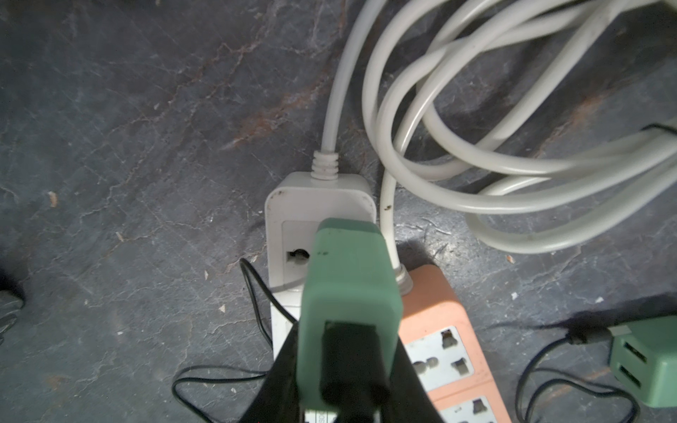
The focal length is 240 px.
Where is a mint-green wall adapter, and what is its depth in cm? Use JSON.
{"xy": [351, 293], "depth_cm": 6.4}
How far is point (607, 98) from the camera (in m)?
0.115
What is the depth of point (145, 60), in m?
0.114
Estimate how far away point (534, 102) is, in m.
0.101
